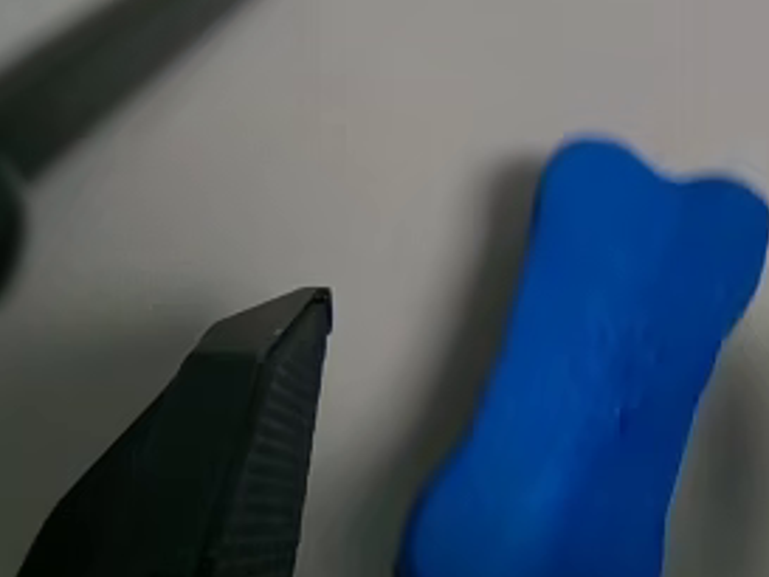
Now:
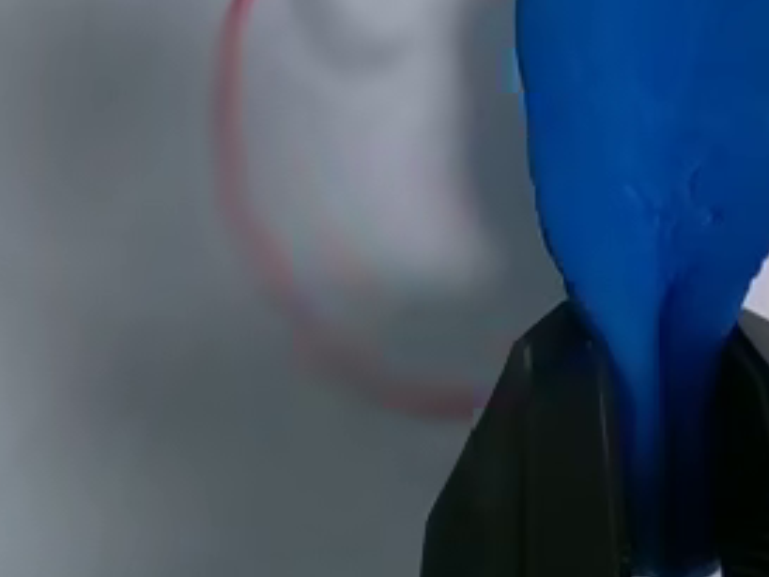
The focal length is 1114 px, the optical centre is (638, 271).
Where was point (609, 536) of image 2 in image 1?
on the gripper
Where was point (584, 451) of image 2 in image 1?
on the gripper
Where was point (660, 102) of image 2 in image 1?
moved
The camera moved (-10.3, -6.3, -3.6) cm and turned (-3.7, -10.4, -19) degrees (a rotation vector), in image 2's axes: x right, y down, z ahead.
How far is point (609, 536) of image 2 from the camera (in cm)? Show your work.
Same point in image 1: it moves with the camera, so can't triangulate
Depth ≈ 8.8 cm
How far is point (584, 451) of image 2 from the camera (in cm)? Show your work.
Same point in image 1: it moves with the camera, so can't triangulate
Depth ≈ 9.8 cm
